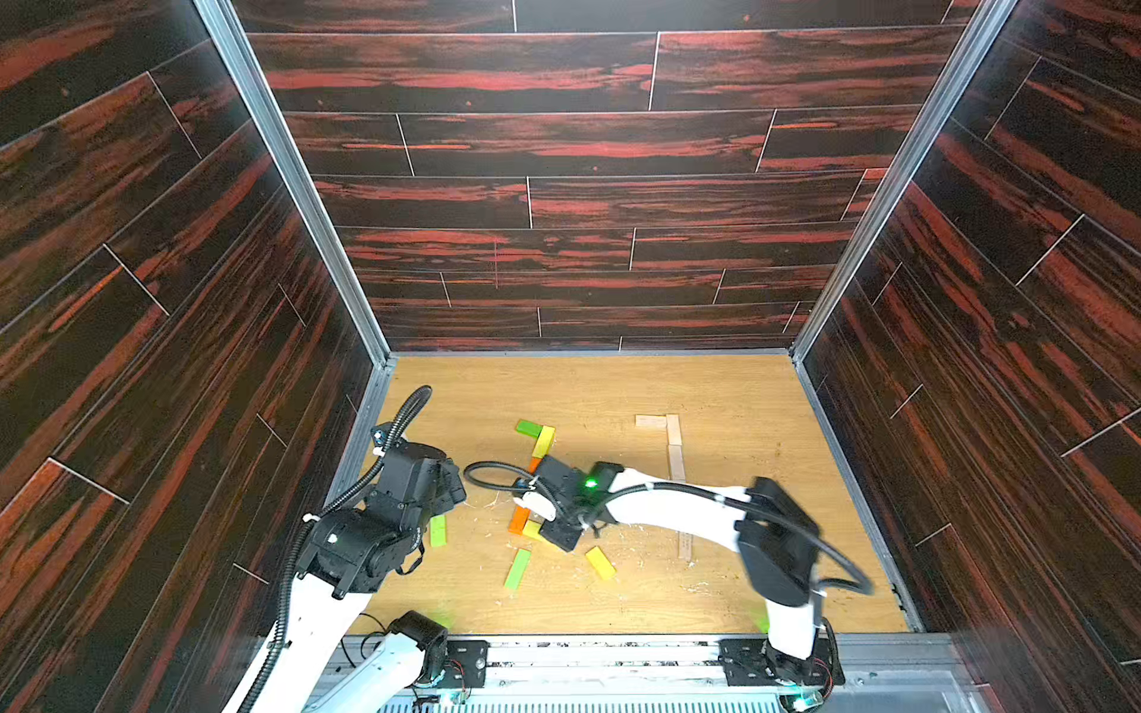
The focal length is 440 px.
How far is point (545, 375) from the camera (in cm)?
118.1
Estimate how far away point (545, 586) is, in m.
0.835
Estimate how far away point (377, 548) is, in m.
0.433
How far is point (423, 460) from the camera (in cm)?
49.6
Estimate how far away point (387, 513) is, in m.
0.486
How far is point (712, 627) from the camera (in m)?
0.792
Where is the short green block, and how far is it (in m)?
(526, 427), 1.068 m
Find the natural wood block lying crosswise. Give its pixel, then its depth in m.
(642, 421), 1.063 m
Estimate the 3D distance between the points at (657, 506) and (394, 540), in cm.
30.6
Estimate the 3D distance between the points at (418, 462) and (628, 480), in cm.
27.2
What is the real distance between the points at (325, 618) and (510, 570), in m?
0.463
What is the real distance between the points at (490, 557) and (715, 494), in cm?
53.3
